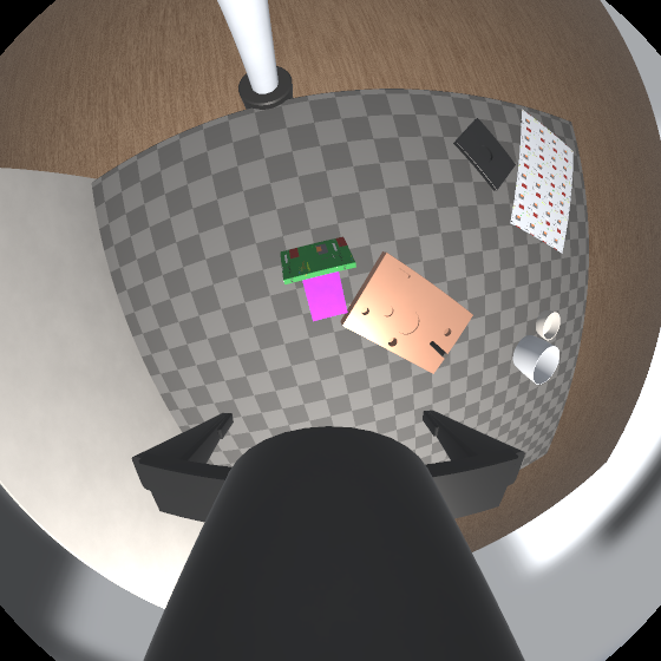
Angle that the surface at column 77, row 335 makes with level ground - 90°
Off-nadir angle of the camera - 21°
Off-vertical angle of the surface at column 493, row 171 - 90°
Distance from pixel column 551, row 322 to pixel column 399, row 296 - 0.46 m
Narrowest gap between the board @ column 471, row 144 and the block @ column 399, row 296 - 0.24 m
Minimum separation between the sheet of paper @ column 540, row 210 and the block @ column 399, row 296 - 0.21 m
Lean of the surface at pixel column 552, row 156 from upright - 90°
